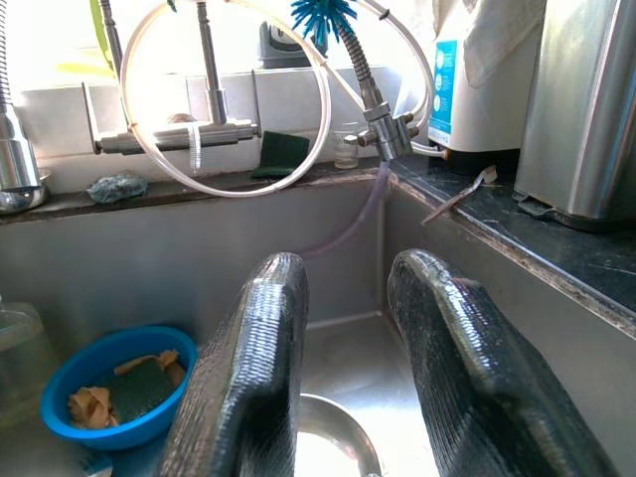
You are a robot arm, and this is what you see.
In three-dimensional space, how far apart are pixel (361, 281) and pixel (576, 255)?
approximately 32.1 cm

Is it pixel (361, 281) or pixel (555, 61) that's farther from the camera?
pixel (361, 281)

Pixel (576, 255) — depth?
approximately 28.7 cm

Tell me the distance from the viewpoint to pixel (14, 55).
approximately 46.4 cm

